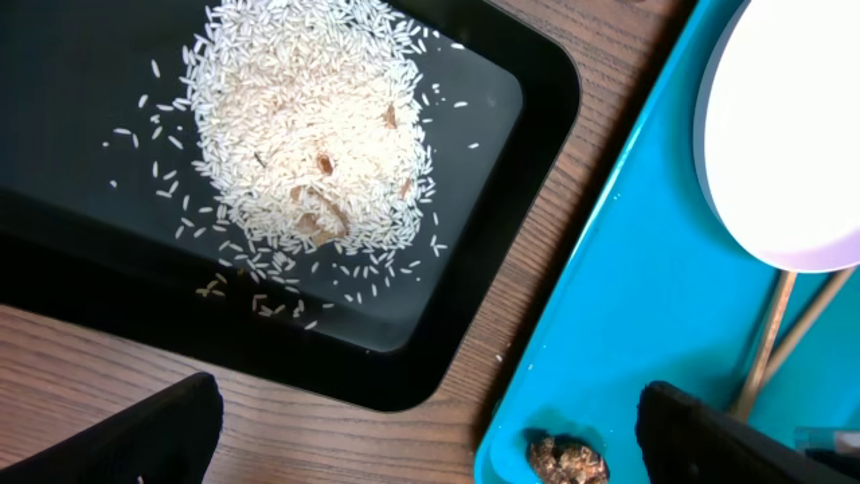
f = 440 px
The side of the gripper that the black tray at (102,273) is on is the left.
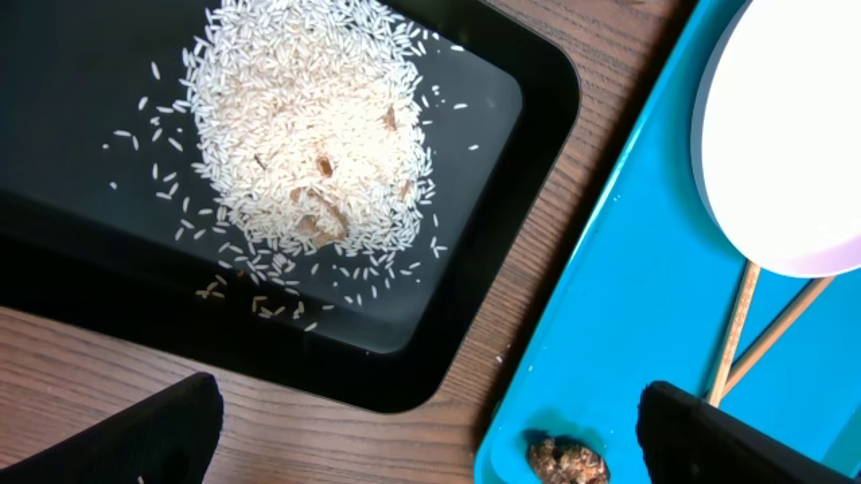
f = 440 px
The side of the gripper that the black tray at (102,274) is on is the left.
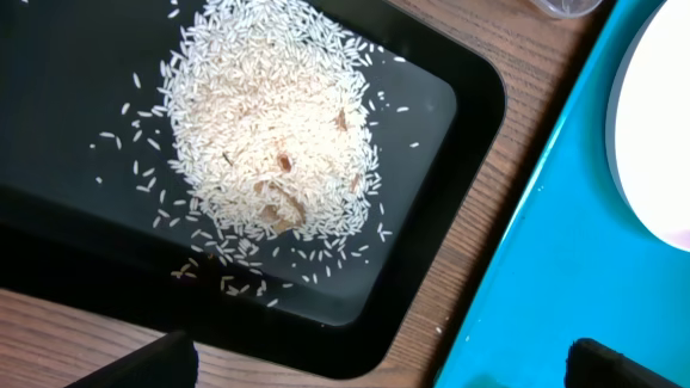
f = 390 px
The side of the gripper that the black tray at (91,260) is on is the left.
